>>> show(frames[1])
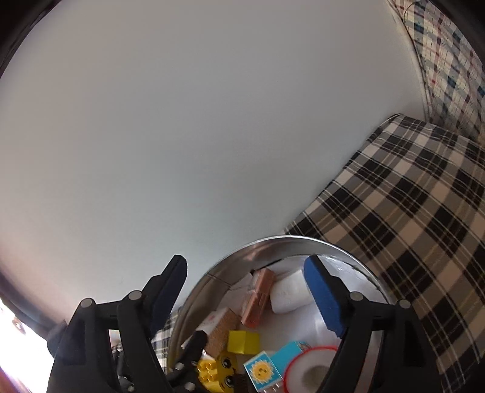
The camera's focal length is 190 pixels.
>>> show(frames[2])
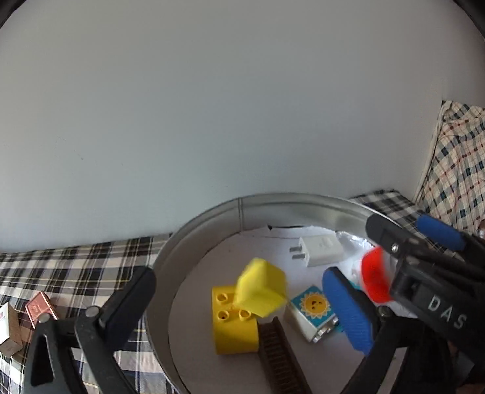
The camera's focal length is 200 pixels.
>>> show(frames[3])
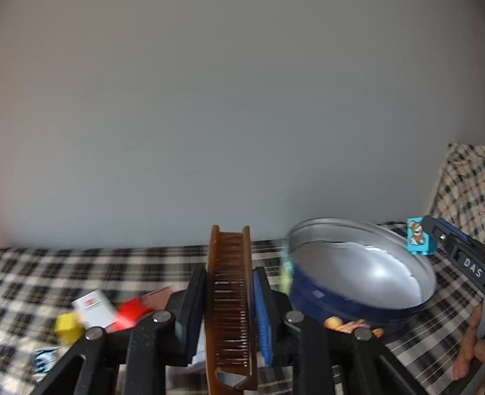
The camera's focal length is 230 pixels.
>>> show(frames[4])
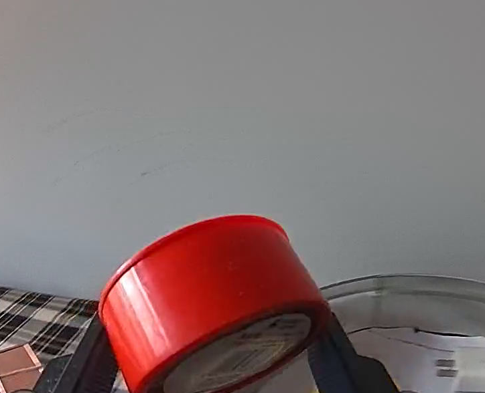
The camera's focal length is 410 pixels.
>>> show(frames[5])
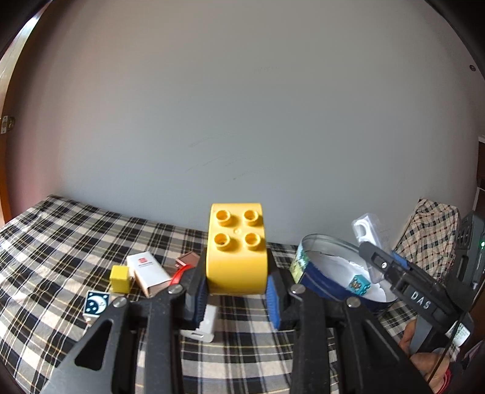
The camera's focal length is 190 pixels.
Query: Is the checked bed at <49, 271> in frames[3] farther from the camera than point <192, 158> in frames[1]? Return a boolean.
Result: true
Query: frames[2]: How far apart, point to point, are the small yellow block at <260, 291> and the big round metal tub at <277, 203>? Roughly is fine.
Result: about 16 cm
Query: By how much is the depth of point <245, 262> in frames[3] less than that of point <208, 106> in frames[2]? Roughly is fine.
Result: 12 cm
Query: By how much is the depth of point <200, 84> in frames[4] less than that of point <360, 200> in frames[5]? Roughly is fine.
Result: 15 cm
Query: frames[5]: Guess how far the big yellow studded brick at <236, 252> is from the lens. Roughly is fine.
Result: about 10 cm
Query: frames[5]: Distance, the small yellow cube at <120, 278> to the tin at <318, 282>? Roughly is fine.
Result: about 30 cm
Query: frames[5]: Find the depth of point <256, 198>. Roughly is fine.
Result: about 46 cm
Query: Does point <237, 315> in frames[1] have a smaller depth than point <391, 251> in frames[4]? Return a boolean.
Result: true
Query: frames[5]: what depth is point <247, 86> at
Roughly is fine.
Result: about 38 cm
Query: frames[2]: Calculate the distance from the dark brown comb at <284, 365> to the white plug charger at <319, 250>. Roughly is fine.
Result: about 14 cm
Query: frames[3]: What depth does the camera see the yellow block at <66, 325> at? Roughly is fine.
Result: about 16 cm
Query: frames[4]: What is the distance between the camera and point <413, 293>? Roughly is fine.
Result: about 32 cm
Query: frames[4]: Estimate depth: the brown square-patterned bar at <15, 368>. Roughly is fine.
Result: about 27 cm
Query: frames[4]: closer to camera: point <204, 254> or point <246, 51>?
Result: point <204, 254>
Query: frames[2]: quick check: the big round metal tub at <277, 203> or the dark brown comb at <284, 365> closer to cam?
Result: the dark brown comb
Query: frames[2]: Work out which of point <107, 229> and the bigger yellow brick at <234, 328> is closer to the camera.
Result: the bigger yellow brick at <234, 328>
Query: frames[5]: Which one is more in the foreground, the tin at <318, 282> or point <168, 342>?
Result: point <168, 342>
